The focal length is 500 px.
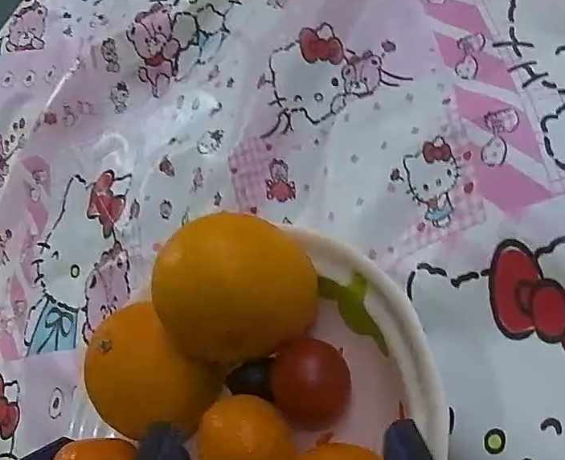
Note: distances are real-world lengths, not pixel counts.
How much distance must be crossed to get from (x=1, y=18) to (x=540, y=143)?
62.6 centimetres

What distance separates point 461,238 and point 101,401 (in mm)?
163

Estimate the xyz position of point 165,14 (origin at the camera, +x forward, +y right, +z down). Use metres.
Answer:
(0.336, -0.085, -0.161)

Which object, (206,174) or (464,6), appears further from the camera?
(206,174)

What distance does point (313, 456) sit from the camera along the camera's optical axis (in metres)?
0.140

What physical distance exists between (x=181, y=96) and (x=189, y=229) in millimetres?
164

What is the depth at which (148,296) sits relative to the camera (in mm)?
239

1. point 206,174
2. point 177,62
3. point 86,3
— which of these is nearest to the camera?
point 206,174

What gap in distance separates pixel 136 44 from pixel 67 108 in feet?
0.250

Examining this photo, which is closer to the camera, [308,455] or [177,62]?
[308,455]

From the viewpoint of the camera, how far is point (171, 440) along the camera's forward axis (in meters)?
0.102

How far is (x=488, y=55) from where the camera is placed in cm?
19.6

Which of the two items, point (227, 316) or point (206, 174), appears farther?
point (206, 174)

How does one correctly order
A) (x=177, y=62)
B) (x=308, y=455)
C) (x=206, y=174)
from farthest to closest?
(x=177, y=62) → (x=206, y=174) → (x=308, y=455)

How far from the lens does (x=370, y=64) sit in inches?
9.22

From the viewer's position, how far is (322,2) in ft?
0.806

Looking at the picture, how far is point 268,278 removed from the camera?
6.78 inches

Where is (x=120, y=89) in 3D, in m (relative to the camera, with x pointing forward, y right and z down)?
(0.354, -0.122, -0.110)

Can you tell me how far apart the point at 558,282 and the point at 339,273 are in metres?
0.081

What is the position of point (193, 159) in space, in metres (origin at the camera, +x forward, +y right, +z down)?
(0.269, -0.049, -0.039)

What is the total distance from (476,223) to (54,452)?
202mm

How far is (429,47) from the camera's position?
21.8 centimetres

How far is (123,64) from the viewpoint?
0.348m
